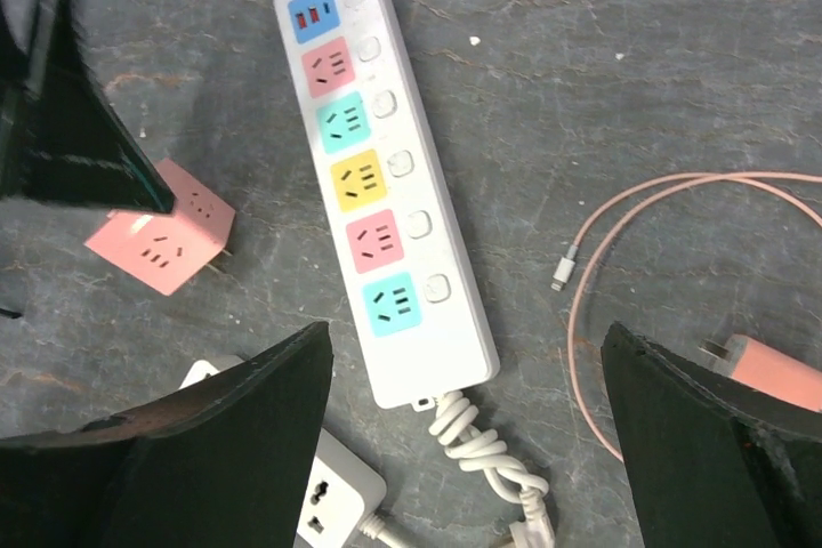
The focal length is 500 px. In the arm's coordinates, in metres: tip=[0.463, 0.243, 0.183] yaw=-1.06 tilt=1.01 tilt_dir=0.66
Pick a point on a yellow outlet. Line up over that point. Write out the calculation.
Yellow outlet: at (355, 174)
Where the gripper would land: (533, 329)
Error right in the image ~ -0.110 m
Error up in the image ~ 0.100 m
Image right, in the arm's axes = (cos(yaw), sin(yaw)) = (cos(-1.06), sin(-1.06)) = (0.489, -0.872)
Image up, in the arm's axes = (-sin(yaw), cos(yaw)) = (0.872, 0.489)
Move = error right * image right + error up * image up = -0.110 * (0.489, -0.872) + 0.100 * (0.872, 0.489) = (0.033, 0.145) m
Goal = tip + move = (0.463, 0.243) + (0.033, 0.145) = (0.496, 0.388) m
Length of the move = sqrt(0.033**2 + 0.145**2) = 0.149 m
Lined up already (within 0.02 m)? 0.149 >= 0.02, so no
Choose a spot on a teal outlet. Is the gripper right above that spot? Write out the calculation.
Teal outlet: at (388, 293)
Where the gripper would land: (533, 329)
Error right in the image ~ -0.087 m
Error up in the image ~ 0.021 m
Image right, in the arm's axes = (cos(yaw), sin(yaw)) = (cos(-1.06), sin(-1.06)) = (0.489, -0.872)
Image up, in the arm's axes = (-sin(yaw), cos(yaw)) = (0.872, 0.489)
Move = error right * image right + error up * image up = -0.087 * (0.489, -0.872) + 0.021 * (0.872, 0.489) = (-0.024, 0.086) m
Goal = tip + move = (0.463, 0.243) + (-0.024, 0.086) = (0.439, 0.329) m
Length of the move = sqrt((-0.024)**2 + 0.086**2) = 0.089 m
Lined up (within 0.02 m)? 0.089 >= 0.02, so no
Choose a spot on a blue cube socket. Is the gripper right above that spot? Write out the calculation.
Blue cube socket: at (322, 23)
Where the gripper would land: (533, 329)
Error right in the image ~ -0.138 m
Error up in the image ~ 0.207 m
Image right, in the arm's axes = (cos(yaw), sin(yaw)) = (cos(-1.06), sin(-1.06)) = (0.489, -0.872)
Image up, in the arm's axes = (-sin(yaw), cos(yaw)) = (0.872, 0.489)
Move = error right * image right + error up * image up = -0.138 * (0.489, -0.872) + 0.207 * (0.872, 0.489) = (0.113, 0.222) m
Goal = tip + move = (0.463, 0.243) + (0.113, 0.222) = (0.576, 0.465) m
Length of the move = sqrt(0.113**2 + 0.222**2) = 0.249 m
Lined up (within 0.02 m)? 0.249 >= 0.02, so no
